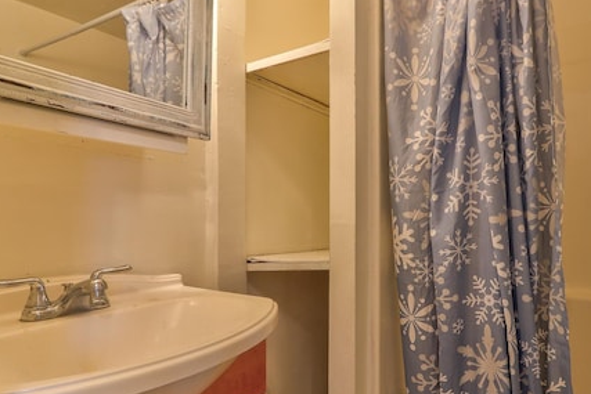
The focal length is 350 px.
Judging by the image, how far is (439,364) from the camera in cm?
81

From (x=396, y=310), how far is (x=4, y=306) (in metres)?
0.83

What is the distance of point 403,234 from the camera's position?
0.87m

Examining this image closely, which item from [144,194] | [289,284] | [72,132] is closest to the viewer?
[72,132]

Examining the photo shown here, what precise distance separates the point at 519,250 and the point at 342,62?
0.63 meters

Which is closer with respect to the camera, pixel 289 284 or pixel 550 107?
pixel 550 107

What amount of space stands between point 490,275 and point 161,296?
74cm

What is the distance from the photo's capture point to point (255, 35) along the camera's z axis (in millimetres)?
1205

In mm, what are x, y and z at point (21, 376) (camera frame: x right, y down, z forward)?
(-382, 259, 550)

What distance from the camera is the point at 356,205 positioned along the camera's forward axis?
2.88 ft

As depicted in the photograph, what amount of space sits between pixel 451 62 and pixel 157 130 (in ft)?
2.29

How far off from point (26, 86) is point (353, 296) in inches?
29.6

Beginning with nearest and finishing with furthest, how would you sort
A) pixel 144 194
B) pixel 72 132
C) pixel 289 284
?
pixel 72 132, pixel 144 194, pixel 289 284

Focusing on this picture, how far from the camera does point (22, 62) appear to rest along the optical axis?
680 mm

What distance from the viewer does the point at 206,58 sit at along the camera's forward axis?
0.94 m

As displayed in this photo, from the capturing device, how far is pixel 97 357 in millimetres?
656

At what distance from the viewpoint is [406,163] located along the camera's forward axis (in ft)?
2.88

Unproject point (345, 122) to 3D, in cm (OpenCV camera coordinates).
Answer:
(14, -19, 90)

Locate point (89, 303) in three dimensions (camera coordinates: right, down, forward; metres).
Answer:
(-0.37, 0.20, 0.70)

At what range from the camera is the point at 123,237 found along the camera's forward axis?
2.80 feet

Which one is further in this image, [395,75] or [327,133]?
[327,133]

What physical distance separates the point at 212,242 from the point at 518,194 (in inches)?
31.0

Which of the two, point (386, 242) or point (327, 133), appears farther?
point (327, 133)
